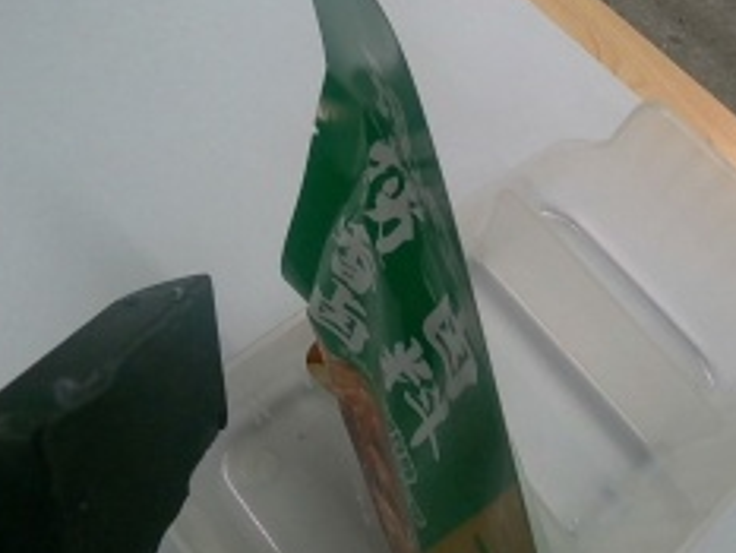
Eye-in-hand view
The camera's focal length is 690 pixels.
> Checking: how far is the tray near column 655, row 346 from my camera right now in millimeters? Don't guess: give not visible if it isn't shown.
roughly 320 millimetres
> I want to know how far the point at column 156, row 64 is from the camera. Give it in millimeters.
roughly 378 millimetres
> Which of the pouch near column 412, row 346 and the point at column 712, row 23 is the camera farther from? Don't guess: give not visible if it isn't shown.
the point at column 712, row 23
